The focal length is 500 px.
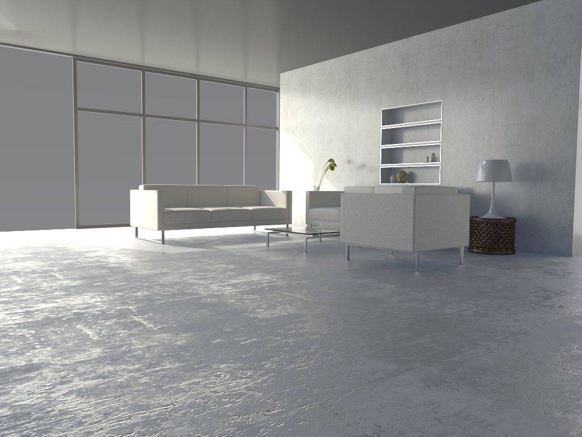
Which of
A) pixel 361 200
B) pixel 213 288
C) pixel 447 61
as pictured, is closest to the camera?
pixel 213 288

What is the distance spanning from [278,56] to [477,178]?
352cm

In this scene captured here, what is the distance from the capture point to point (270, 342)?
2.09m

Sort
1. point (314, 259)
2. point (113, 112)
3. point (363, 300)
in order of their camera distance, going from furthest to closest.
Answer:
point (113, 112) > point (314, 259) > point (363, 300)

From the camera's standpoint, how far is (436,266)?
4.14m

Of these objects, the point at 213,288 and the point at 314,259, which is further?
the point at 314,259

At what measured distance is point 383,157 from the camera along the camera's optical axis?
6692mm

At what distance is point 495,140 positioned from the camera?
540 cm

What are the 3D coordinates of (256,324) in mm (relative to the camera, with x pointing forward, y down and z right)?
(2365, 495, -164)

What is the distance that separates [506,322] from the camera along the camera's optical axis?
2.42m

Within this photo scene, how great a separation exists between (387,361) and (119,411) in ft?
3.12

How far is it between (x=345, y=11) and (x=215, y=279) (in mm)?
3380

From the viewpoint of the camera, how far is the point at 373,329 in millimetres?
2296

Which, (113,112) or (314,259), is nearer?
(314,259)

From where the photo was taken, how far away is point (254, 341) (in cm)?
210

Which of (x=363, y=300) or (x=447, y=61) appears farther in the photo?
(x=447, y=61)

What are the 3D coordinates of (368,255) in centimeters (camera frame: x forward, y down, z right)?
(476, 35, 73)

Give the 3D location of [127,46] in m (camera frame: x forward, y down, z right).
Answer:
(6.78, -2.30, -2.20)

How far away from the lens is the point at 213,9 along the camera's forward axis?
17.4ft

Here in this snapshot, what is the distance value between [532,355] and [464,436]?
2.63ft

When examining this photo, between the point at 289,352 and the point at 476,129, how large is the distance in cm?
442

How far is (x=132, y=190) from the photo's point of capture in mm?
6038

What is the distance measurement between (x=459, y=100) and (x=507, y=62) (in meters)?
0.65
